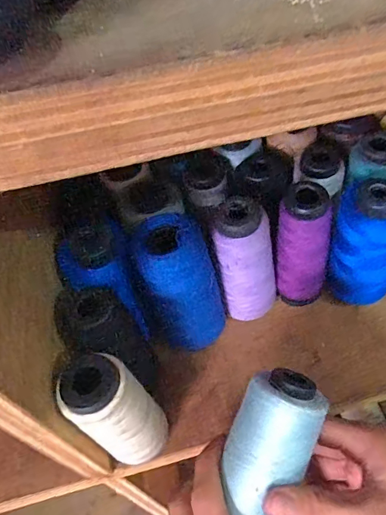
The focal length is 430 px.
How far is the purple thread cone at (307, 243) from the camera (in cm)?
34.5
